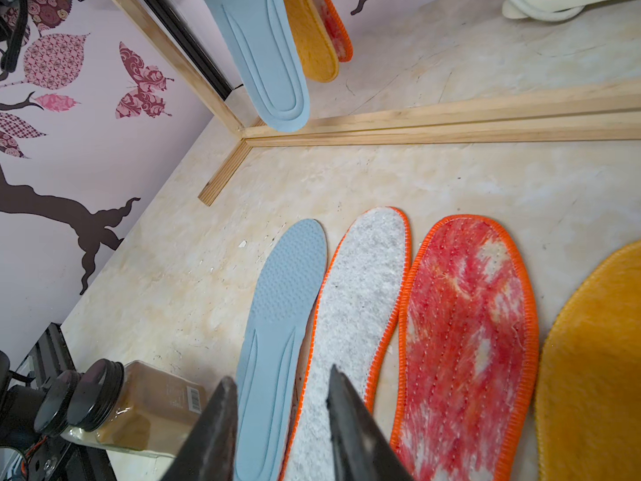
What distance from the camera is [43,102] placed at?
0.547 m

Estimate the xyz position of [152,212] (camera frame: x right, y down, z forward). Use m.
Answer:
(-0.393, -0.060, 0.636)

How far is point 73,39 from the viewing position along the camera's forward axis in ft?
1.878

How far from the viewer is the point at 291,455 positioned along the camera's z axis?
8.34 inches

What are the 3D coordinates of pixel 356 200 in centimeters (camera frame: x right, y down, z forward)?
(3.6, -4.1, 32.3)

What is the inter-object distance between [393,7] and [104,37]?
25.81 inches

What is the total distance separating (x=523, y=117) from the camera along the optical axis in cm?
24.7

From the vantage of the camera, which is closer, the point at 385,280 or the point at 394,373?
the point at 394,373

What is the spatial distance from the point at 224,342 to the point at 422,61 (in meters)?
0.407

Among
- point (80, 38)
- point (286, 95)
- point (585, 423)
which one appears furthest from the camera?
point (80, 38)

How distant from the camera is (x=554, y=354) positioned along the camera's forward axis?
0.584 ft

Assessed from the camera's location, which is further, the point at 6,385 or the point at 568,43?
the point at 6,385

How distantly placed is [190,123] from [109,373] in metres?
0.761

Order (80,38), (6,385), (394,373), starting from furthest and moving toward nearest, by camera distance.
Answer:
(80,38) > (6,385) > (394,373)

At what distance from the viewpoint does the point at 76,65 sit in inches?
22.98

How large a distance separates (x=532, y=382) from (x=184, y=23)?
0.962 meters

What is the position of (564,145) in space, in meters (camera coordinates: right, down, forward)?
(0.179, -0.067, 0.243)

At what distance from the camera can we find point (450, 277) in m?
0.224

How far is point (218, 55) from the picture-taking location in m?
0.786

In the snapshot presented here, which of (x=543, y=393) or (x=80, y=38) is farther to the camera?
(x=80, y=38)

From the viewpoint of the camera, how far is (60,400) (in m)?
0.213

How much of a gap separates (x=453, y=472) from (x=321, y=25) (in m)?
0.366

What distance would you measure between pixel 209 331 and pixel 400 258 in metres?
0.222
